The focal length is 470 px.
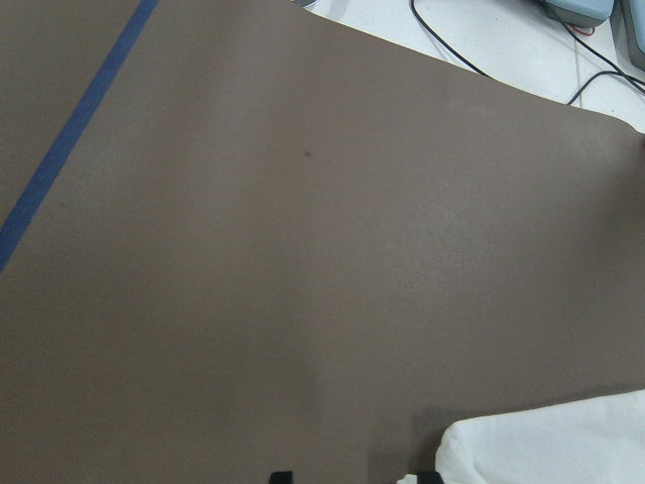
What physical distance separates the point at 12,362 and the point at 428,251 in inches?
8.13

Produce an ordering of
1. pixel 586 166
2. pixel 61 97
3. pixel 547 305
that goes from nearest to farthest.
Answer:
pixel 61 97 < pixel 547 305 < pixel 586 166

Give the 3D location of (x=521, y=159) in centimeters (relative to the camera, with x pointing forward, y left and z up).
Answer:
(31.6, -13.4, 5.7)

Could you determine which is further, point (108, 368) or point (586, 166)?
point (586, 166)

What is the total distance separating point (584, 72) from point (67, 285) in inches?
23.31

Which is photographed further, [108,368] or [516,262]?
[516,262]

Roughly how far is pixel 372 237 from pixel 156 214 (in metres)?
0.11

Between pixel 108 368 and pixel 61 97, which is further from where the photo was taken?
pixel 61 97

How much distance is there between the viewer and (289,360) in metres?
0.22

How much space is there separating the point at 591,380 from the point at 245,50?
0.920 ft

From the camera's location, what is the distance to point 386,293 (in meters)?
0.25

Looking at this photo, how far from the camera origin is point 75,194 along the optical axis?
0.23 meters

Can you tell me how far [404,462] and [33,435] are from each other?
0.15 metres

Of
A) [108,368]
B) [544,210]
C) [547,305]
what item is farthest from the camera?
[544,210]

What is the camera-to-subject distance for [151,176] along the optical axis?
9.56 inches

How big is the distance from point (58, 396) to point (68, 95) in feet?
0.52

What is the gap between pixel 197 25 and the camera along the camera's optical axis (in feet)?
0.97

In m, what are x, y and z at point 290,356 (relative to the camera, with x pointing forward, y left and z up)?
(0.221, 0.015, -0.053)

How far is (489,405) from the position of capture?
0.23 metres

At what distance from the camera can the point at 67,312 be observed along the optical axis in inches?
8.07

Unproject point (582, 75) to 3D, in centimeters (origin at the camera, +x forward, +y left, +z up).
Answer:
(55.3, -30.6, 20.1)

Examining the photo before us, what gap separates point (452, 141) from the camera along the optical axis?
30.7cm

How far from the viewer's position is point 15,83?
0.25 metres
